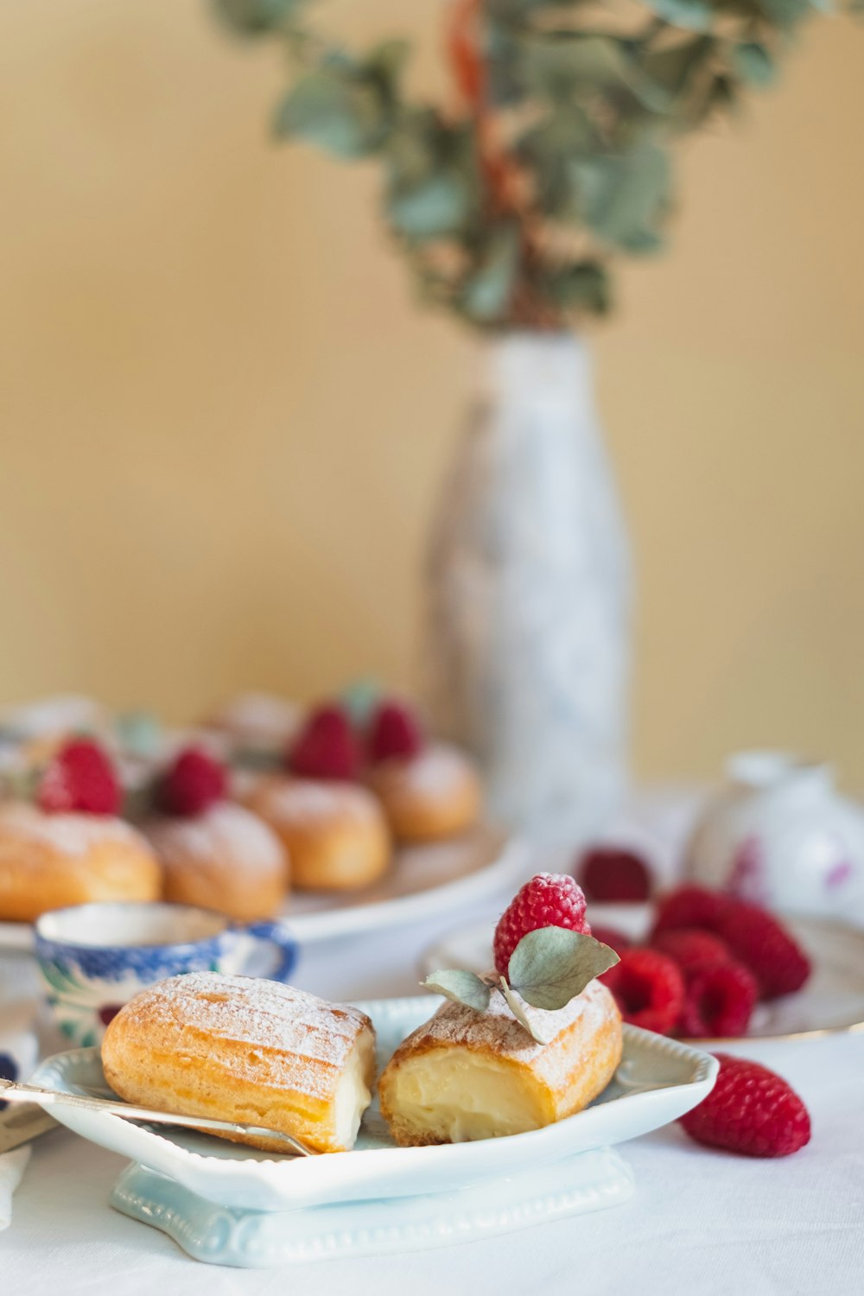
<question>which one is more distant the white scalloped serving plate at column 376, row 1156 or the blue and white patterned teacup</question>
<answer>the blue and white patterned teacup</answer>
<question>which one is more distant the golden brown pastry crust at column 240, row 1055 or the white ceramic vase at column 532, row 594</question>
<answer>the white ceramic vase</answer>
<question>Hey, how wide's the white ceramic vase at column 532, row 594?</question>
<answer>91mm</answer>
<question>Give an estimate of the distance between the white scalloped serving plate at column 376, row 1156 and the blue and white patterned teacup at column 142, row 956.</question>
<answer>121mm</answer>
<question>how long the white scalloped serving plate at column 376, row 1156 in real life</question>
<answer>151mm</answer>
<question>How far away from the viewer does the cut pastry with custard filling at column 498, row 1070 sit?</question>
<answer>486mm</answer>
